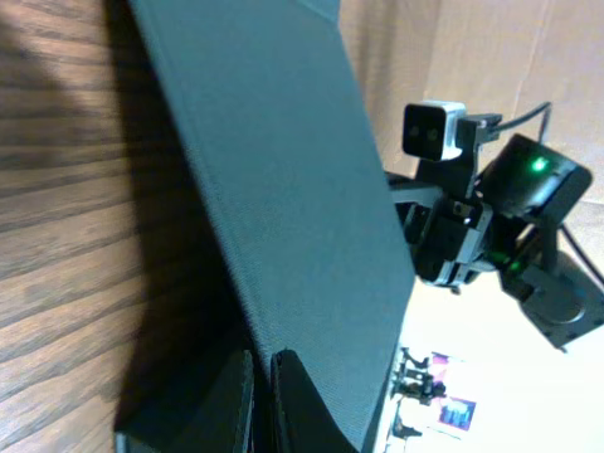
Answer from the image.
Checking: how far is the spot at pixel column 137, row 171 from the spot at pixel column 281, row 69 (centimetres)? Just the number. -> 7.7
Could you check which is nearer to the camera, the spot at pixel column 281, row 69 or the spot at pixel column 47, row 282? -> spot at pixel column 47, row 282
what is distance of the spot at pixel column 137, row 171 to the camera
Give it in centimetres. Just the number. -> 12.8
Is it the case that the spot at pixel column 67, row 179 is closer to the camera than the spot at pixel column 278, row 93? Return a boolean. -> true
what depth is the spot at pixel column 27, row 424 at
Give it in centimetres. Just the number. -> 10.6
